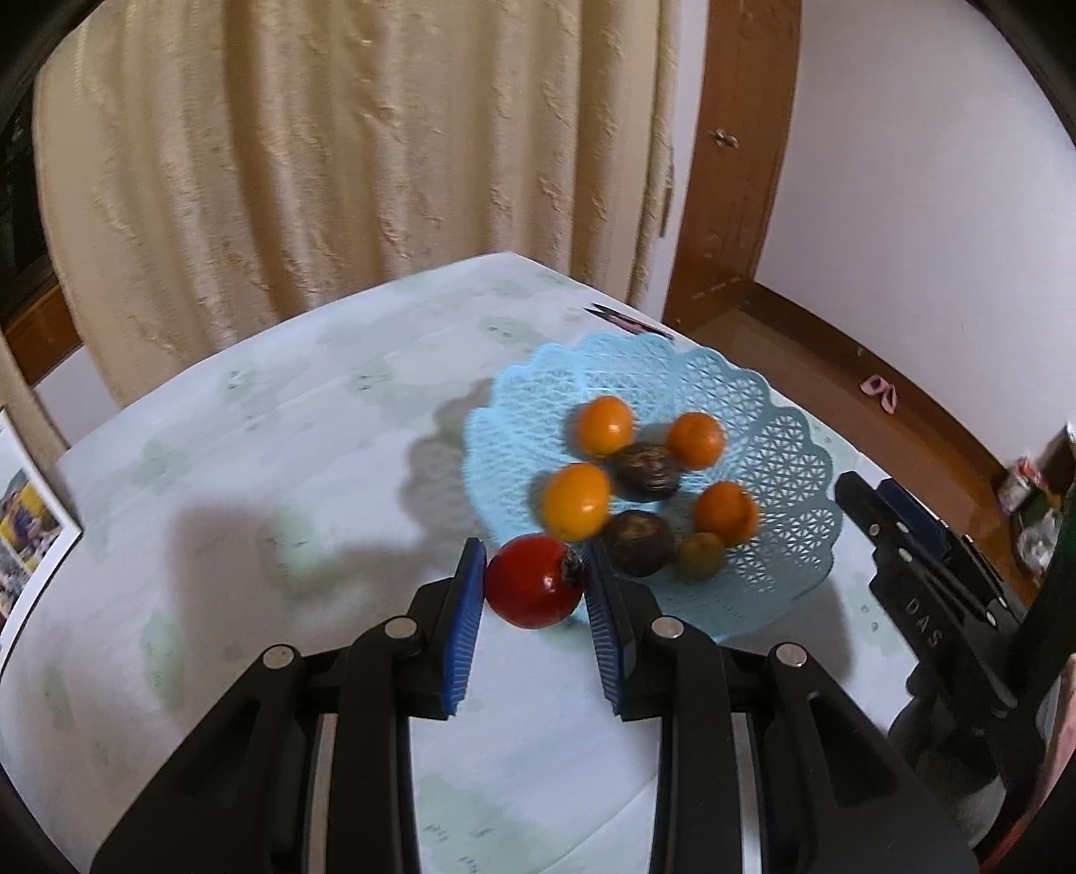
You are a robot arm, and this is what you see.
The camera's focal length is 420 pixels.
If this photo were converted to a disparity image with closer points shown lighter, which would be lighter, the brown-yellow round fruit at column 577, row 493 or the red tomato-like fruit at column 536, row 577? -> the red tomato-like fruit
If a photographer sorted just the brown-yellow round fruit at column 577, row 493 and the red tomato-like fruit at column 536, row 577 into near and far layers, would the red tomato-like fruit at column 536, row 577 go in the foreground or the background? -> the foreground
